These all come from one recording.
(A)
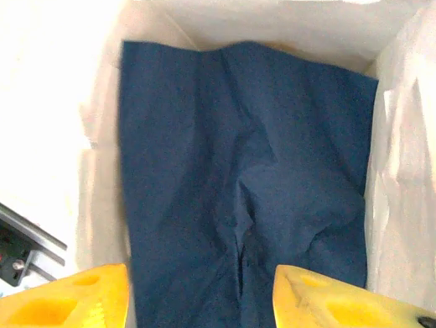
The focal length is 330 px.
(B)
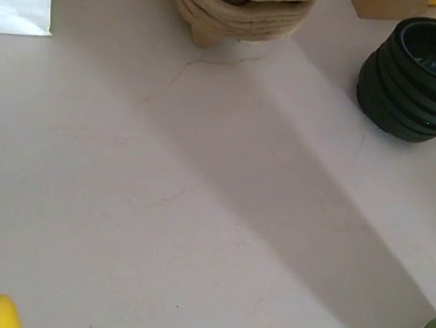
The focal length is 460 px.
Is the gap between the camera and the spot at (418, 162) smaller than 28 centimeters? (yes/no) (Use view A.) Yes
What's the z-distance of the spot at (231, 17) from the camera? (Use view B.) 30.1 centimeters
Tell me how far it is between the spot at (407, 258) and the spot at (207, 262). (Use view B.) 16.1 centimeters
